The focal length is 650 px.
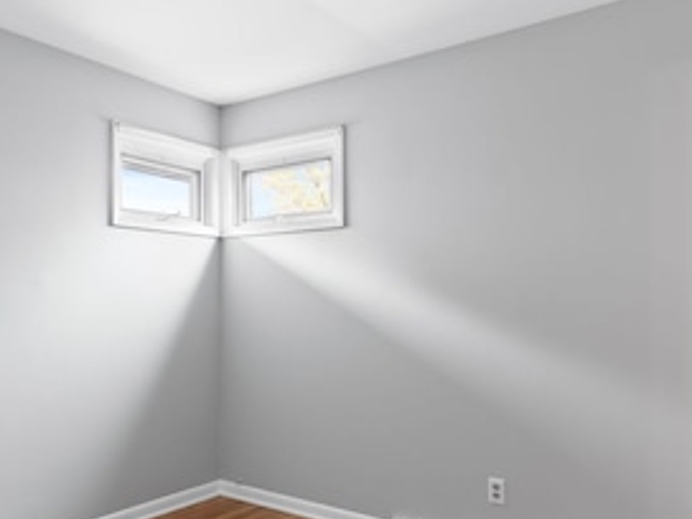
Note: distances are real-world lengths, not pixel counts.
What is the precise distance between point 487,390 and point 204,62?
2.16 m

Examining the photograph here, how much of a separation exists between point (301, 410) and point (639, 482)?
1.65m

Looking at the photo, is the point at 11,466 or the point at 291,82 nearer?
the point at 11,466

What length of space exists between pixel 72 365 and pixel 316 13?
2.01 m

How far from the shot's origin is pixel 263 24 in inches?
117

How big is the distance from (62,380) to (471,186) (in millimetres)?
2190

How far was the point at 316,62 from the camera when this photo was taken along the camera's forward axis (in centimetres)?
349

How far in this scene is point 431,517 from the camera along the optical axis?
3247 mm

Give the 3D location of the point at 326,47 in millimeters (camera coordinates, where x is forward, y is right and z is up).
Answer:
(3296, -136, 1036)

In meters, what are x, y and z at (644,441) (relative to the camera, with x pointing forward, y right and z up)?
(2.82, 1.14, -0.74)

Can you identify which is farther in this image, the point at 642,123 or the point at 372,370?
the point at 372,370

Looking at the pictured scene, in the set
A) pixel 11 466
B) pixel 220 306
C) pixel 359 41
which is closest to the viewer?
pixel 11 466

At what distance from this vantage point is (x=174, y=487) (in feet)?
11.7

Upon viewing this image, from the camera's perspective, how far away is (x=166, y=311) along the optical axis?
11.8ft

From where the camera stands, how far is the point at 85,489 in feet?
9.97

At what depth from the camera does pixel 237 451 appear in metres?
3.87

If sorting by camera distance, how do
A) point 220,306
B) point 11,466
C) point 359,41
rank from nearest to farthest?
point 11,466 < point 359,41 < point 220,306

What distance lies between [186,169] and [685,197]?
2.54 meters

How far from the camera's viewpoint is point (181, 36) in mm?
3034

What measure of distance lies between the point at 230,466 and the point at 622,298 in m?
2.36

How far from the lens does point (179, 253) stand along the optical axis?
3707 mm

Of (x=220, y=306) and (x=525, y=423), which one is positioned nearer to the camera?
(x=525, y=423)

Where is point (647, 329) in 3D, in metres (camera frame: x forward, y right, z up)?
(2.86, 1.15, -0.29)
